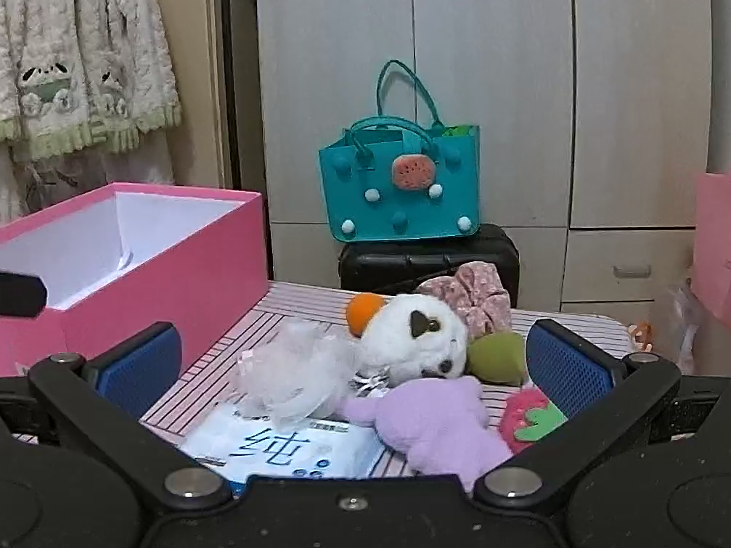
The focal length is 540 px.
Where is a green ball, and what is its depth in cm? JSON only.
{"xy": [494, 356], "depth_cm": 39.2}
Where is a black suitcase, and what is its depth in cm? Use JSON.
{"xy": [427, 260], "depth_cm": 101.0}
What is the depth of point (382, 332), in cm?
37.9
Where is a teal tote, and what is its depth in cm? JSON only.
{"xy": [395, 187], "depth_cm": 102.9}
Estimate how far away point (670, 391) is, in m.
0.074
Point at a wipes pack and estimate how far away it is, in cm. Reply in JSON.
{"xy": [281, 452], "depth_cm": 30.7}
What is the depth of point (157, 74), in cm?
120.7
